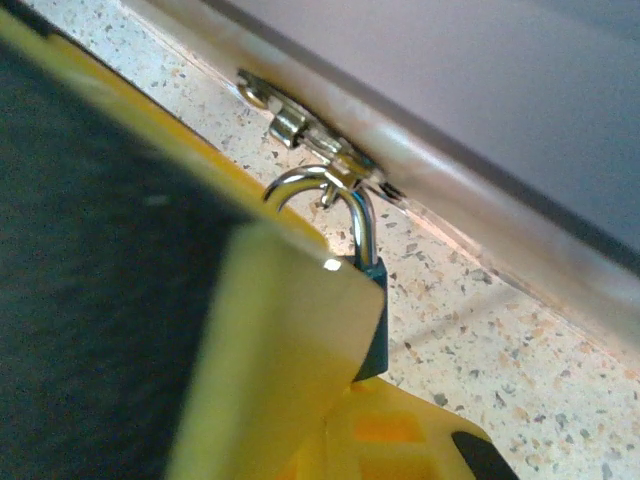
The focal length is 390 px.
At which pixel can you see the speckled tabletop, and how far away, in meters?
[480,330], 0.109 meters

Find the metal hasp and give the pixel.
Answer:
(300, 128)

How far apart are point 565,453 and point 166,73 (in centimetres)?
17.6

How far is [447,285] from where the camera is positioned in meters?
0.112

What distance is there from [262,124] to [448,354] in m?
0.094

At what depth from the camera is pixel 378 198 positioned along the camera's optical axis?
0.394 feet

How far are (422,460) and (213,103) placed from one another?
0.128 meters

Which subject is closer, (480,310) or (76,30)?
(480,310)

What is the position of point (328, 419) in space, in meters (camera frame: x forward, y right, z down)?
(0.066, 0.001, 0.030)

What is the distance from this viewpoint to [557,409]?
0.102 meters

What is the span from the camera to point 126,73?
15.3 cm

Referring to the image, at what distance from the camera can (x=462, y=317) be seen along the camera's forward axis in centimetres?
11.0

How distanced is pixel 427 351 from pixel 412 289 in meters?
0.018

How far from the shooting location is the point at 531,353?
105mm

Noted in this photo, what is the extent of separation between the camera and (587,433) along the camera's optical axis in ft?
0.326

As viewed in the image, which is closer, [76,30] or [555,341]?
[555,341]

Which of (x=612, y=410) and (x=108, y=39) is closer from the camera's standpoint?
(x=612, y=410)

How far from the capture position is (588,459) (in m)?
0.099

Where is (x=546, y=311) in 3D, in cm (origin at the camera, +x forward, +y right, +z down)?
(10.4, 6.1, 1.8)
